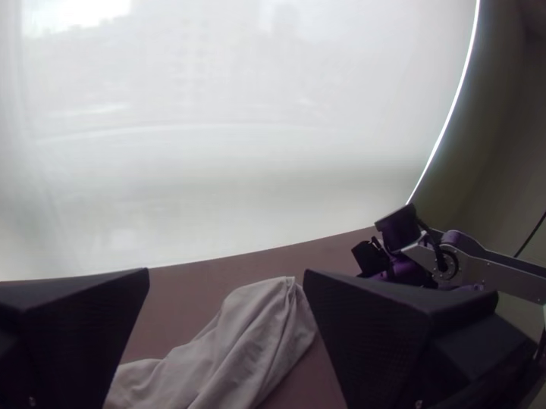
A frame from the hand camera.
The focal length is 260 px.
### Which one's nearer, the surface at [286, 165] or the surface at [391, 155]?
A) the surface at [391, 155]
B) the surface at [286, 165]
B) the surface at [286, 165]

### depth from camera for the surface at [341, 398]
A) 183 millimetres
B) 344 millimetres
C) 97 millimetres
B) 344 millimetres

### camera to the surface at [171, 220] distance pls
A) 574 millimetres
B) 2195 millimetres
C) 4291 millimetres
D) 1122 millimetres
A) 574 millimetres

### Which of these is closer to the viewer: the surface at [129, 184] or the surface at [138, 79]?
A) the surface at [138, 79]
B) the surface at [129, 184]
A) the surface at [138, 79]

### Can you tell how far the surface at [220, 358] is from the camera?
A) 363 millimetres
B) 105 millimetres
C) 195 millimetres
A) 363 millimetres

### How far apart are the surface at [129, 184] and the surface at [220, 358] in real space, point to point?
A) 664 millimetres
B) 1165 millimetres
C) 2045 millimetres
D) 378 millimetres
D) 378 millimetres

